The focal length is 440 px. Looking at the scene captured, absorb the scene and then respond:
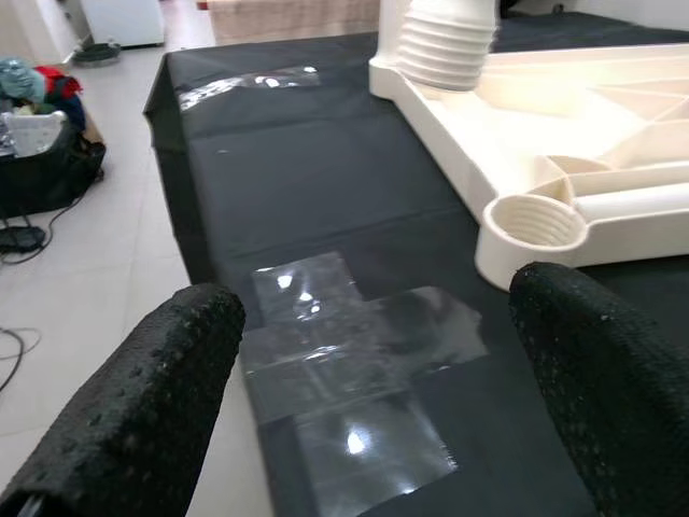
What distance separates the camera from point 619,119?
0.401 metres

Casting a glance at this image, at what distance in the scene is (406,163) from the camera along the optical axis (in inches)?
15.26

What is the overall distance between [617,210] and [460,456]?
0.583ft

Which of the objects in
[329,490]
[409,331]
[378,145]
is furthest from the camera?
[378,145]

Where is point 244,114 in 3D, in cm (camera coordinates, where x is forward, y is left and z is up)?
(46.0, 11.0, 14.9)

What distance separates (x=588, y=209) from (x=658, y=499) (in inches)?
9.34

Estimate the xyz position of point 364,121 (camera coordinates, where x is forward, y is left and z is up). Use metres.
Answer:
(0.449, -0.015, 0.139)

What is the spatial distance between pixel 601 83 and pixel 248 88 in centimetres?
39.3

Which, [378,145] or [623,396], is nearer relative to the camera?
[623,396]

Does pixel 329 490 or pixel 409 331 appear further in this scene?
pixel 409 331

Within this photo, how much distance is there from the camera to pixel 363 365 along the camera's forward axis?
231mm

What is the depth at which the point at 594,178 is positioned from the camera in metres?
0.283

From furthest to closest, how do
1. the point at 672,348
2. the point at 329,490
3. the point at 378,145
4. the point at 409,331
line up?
1. the point at 378,145
2. the point at 409,331
3. the point at 329,490
4. the point at 672,348

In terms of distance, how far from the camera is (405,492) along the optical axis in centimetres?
18.4

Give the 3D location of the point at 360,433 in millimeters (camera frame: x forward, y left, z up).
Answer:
(204, -5, -82)

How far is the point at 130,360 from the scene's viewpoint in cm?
6.6

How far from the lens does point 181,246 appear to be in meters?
0.931

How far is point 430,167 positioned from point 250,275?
18.9cm

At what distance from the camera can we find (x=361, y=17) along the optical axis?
1.149 meters

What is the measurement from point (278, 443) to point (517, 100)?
0.421 meters

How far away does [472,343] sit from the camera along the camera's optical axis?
0.791 ft

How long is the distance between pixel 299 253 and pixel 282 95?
273 mm

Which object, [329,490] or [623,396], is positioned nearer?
[623,396]
